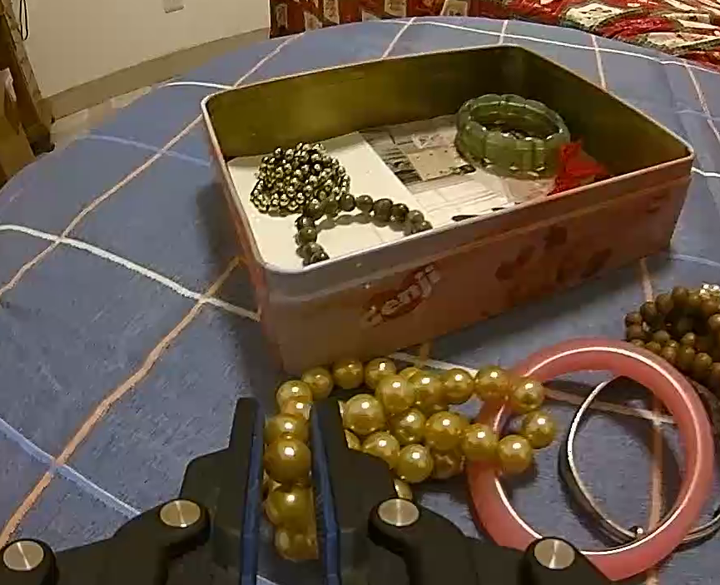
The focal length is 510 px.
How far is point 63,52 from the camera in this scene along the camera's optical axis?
1.76m

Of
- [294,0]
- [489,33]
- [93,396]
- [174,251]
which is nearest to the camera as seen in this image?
[93,396]

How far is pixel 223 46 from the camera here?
214.1 cm

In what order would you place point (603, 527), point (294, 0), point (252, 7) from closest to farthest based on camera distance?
point (603, 527) → point (294, 0) → point (252, 7)

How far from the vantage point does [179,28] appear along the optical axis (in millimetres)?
1985

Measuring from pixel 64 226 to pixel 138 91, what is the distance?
213.4cm

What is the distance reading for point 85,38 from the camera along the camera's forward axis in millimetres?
1781

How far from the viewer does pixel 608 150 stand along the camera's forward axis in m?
0.25

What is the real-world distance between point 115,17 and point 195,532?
2345 mm

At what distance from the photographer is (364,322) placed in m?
0.17

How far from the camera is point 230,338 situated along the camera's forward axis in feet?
0.61

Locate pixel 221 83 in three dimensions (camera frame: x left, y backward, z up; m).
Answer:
(0.101, -0.356, 0.159)

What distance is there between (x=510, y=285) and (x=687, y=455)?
89mm

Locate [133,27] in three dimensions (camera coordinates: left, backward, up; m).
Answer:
(0.957, -1.870, 1.172)

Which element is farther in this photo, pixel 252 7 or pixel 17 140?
pixel 252 7

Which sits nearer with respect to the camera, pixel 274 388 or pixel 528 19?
pixel 274 388

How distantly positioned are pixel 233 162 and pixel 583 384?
209mm

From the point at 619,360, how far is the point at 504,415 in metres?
0.05

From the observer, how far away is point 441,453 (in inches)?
5.29

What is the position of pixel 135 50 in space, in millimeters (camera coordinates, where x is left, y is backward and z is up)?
(971, -1942, 1090)

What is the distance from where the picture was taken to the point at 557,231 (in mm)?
176

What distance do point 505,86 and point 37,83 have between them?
7.267ft

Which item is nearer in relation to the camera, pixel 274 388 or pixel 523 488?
pixel 523 488
